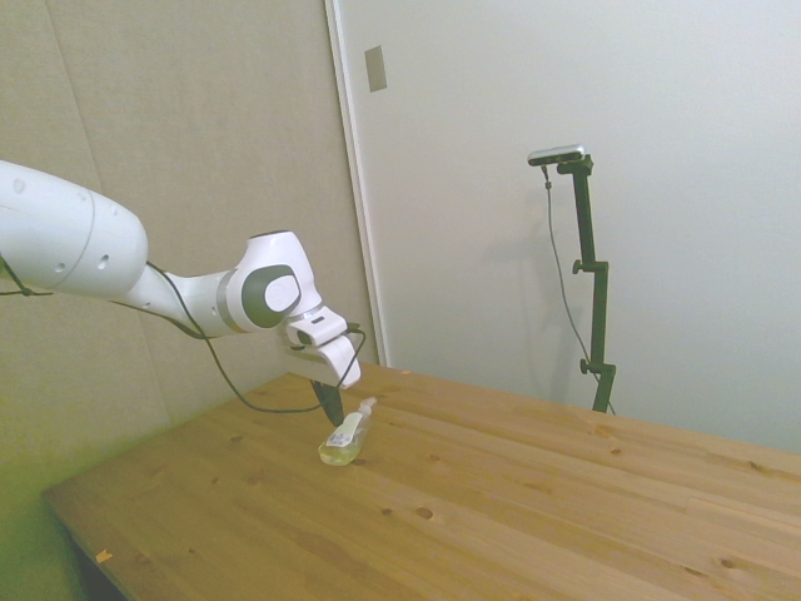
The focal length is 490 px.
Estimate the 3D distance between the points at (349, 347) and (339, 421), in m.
0.171
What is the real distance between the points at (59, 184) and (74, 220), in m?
0.039
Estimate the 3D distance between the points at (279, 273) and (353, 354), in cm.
16.9
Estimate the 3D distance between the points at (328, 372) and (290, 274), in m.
0.167
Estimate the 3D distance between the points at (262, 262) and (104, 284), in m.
0.228
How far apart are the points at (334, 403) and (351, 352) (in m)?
0.131
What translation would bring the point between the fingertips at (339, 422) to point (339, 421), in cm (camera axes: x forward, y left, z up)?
-1.0, -0.1, 0.5
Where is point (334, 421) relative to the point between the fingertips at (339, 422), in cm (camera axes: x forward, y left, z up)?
-1.4, 0.7, 0.6
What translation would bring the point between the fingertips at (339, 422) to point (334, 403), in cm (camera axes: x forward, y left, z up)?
-2.5, 0.5, 3.8
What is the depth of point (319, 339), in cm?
73.5
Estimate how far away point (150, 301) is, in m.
0.654
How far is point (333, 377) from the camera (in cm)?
76.8
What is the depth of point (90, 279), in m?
0.491
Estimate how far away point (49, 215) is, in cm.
44.4
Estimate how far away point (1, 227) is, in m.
0.418
